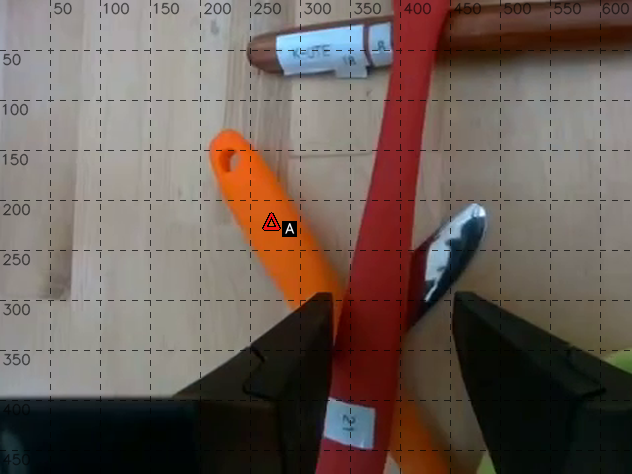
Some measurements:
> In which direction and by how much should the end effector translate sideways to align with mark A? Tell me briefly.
Something like 34 mm to the left.
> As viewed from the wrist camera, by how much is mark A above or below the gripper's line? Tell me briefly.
Looks like 15 mm up.
